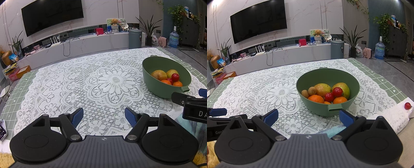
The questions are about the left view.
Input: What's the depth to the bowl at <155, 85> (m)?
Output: About 0.259 m.
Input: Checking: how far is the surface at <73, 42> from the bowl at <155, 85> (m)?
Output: About 1.658 m.
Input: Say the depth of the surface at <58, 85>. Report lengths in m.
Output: About 0.404 m.
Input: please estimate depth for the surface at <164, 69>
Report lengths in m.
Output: About 0.366 m.
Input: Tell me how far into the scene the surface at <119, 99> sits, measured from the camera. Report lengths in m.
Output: About 0.311 m.
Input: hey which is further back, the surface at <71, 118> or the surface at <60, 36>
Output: The surface at <60, 36>.
